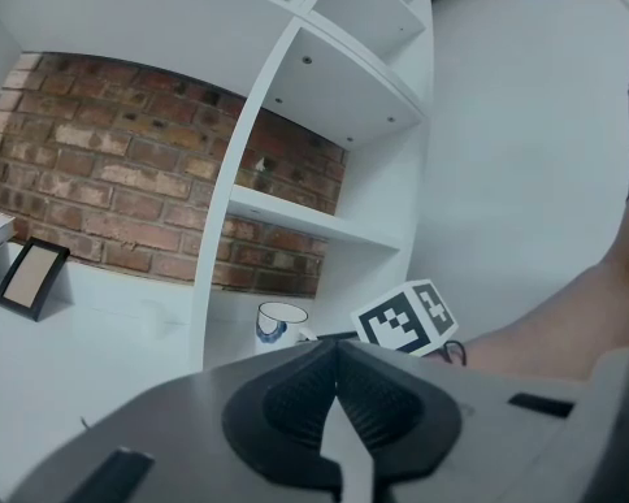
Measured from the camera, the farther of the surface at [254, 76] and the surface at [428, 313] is the surface at [254, 76].
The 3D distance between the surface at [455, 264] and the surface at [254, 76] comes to 711 millimeters.
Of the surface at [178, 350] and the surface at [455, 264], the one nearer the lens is the surface at [178, 350].
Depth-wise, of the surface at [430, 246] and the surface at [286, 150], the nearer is the surface at [286, 150].
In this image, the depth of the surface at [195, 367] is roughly 178 millimeters.
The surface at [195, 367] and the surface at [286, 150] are 508 millimeters apart.
